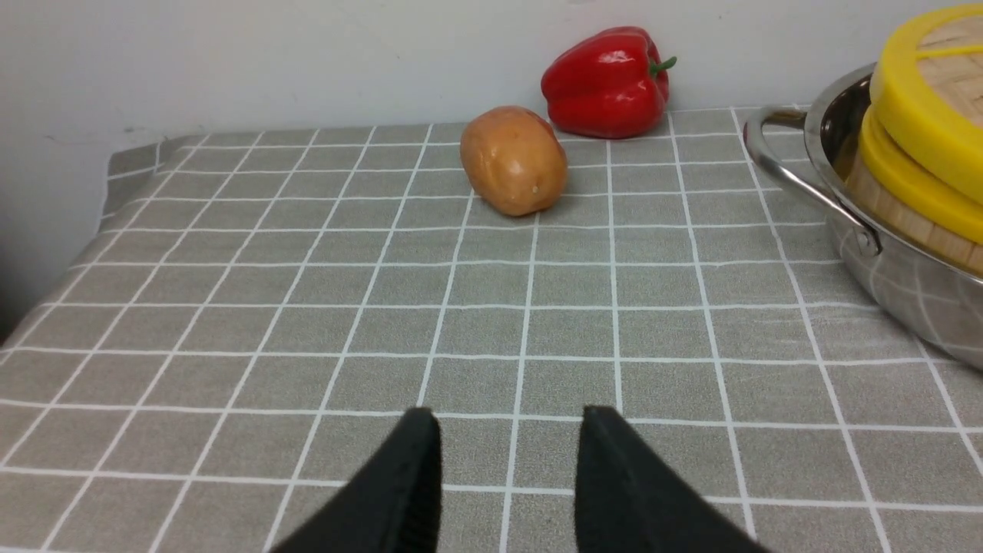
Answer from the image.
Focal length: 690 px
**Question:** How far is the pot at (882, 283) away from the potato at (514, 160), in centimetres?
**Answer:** About 20.3 centimeters.

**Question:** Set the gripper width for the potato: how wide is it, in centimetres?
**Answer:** About 6.0 centimeters.

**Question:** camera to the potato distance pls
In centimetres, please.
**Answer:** About 41.1 centimeters.

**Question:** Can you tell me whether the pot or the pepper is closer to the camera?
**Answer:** The pot.

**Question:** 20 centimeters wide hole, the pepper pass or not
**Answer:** Yes.

